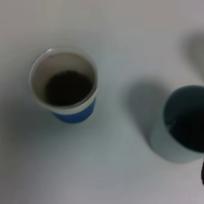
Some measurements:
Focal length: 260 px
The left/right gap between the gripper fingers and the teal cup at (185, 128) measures twelve centimetres right.
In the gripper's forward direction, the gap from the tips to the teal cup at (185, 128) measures twenty centimetres.
